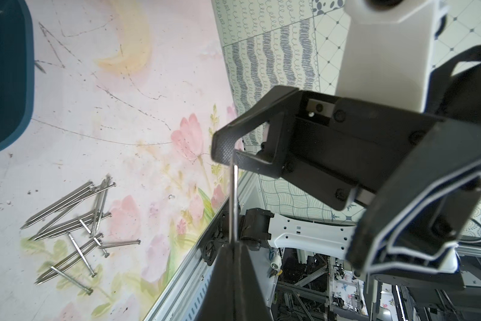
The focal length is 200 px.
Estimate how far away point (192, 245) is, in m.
0.467
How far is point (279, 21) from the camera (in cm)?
59.3
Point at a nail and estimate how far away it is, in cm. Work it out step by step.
Position in the image: (70, 278)
Edges: (50, 268), (92, 293)
Size in pixels = sqrt((92 - 50)^2 + (293 - 268)^2) = 49 px
Physical size ≈ 6.5 cm
Distance from the camera = focal length * physical size / size in pixels = 200 * 6.5 / 49 = 26.5 cm
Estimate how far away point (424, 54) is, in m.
0.102
